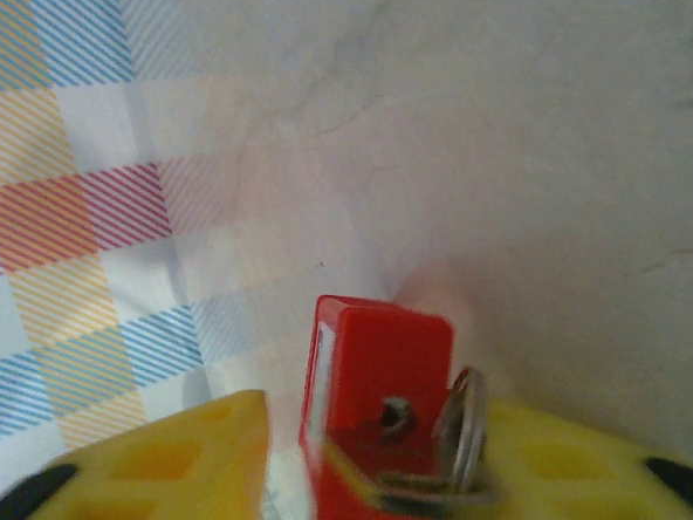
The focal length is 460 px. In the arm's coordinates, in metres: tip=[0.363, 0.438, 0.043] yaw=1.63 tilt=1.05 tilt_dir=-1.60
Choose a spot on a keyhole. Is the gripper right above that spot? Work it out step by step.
Keyhole: at (391, 414)
Spot straight below the gripper: (454, 372)
Offset right in the picture ≈ 0.010 m, ignoring height (the point only appears left of the landing spot because of the viewpoint)
Offset up in the picture ≈ 0.007 m, ignoring height (the point only appears below the landing spot because of the viewpoint)
Picture right, in the arm's axes = (cos(yaw), sin(yaw)) = (cos(1.63), sin(1.63)) = (-0.059, 0.998)
Picture up, in the arm's axes = (-sin(yaw), cos(yaw)) = (-0.998, -0.059)
Move = offset right × picture right + offset up × picture up = 0.010 × (-0.059, 0.998) + 0.007 × (-0.998, -0.059) = (-0.008, 0.010) m
Goal = tip + move = (0.363, 0.438) + (-0.008, 0.010) = (0.355, 0.448) m
Distance to move = √((-0.008)² + 0.010²) = 0.013 m
Lined up (within 0.02 m)? 0.013 < 0.02, so yes
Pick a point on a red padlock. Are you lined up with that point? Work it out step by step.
Red padlock: at (374, 368)
Spot straight below the gripper: (454, 372)
Offset right in the picture ≈ 0.006 m, ignoring height (the point only appears left of the landing spot because of the viewpoint)
Offset up in the picture ≈ 0.016 m
Picture right, in the arm's axes = (cos(yaw), sin(yaw)) = (cos(1.63), sin(1.63)) = (-0.059, 0.998)
Picture up, in the arm's axes = (-sin(yaw), cos(yaw)) = (-0.998, -0.059)
Move = offset right × picture right + offset up × picture up = 0.006 × (-0.059, 0.998) + 0.016 × (-0.998, -0.059) = (-0.016, 0.005) m
Goal = tip + move = (0.363, 0.438) + (-0.016, 0.005) = (0.347, 0.443) m
Distance to move = √((-0.016)² + 0.005²) = 0.017 m
Lined up (within 0.02 m)? 0.017 < 0.02, so yes
